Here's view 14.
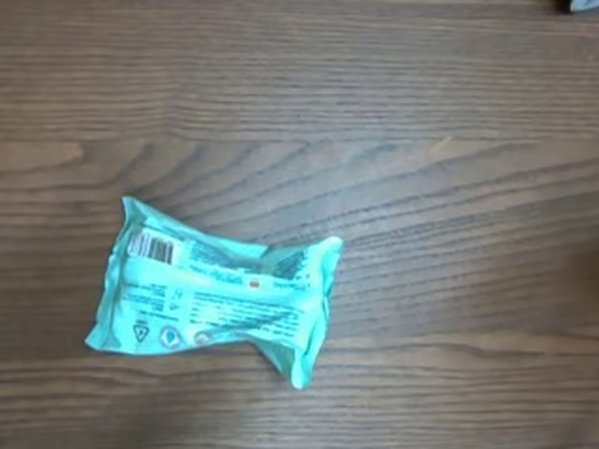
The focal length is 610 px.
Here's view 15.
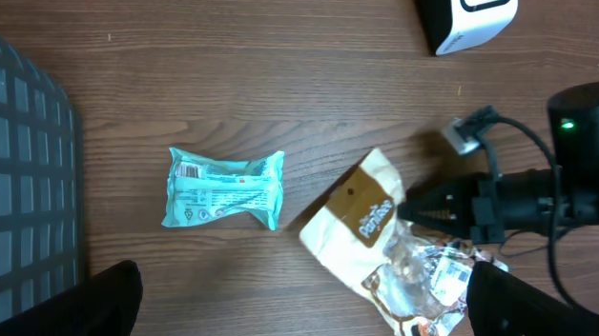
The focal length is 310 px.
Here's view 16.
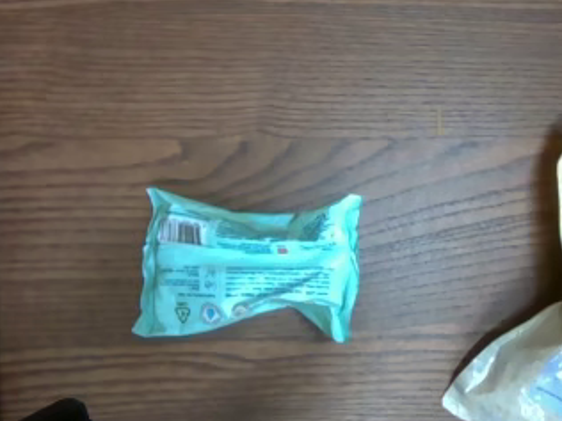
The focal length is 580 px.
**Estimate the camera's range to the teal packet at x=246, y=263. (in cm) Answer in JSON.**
{"answer_cm": 32.8}

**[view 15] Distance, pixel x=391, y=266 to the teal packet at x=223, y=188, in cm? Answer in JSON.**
{"answer_cm": 21.9}

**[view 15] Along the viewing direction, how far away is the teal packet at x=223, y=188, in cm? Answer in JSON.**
{"answer_cm": 32.0}

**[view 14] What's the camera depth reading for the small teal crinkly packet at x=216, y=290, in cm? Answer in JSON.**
{"answer_cm": 32.7}

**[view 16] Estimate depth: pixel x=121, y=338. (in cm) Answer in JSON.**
{"answer_cm": 35.8}

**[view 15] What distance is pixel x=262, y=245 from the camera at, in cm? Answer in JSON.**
{"answer_cm": 35.2}

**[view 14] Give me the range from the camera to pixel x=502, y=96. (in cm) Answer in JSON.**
{"answer_cm": 39.6}

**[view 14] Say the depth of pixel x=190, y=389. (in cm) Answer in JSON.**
{"answer_cm": 34.9}

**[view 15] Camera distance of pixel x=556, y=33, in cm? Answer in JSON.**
{"answer_cm": 43.9}

